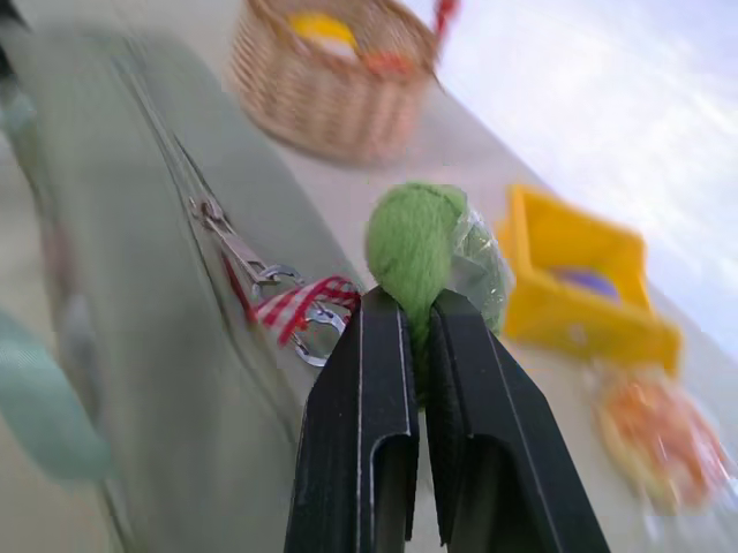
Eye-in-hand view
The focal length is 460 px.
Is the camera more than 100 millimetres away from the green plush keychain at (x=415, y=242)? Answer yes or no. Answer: No
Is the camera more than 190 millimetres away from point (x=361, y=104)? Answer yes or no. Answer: Yes
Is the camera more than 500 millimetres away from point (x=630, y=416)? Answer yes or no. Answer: No
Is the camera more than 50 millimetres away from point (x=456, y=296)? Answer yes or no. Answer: Yes
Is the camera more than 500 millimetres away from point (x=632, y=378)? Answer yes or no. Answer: No
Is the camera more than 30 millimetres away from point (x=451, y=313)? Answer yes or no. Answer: Yes
